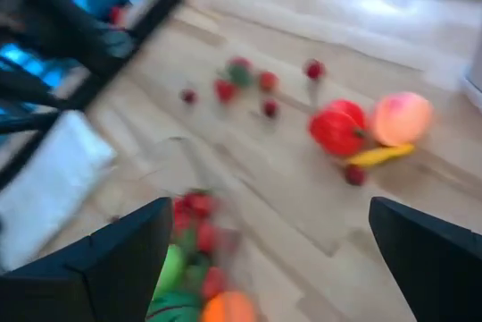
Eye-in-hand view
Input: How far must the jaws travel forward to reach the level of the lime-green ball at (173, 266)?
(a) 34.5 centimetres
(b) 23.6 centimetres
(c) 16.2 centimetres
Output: c
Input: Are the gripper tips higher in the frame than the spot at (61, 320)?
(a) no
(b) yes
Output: b
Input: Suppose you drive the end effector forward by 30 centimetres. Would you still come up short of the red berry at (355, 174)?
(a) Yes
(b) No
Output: b
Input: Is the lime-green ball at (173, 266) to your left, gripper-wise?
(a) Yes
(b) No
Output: a
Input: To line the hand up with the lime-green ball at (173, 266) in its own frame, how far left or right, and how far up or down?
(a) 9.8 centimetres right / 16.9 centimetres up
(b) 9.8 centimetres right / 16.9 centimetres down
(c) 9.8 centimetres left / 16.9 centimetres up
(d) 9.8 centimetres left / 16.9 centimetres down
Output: d
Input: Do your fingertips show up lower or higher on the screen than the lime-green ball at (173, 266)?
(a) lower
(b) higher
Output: b
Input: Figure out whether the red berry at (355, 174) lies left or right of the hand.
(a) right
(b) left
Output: a
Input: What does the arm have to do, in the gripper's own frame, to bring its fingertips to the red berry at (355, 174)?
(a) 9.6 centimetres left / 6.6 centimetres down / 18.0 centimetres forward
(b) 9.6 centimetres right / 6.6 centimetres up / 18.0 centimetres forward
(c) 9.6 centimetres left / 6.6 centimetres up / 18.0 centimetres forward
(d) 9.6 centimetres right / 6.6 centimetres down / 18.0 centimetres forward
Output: d
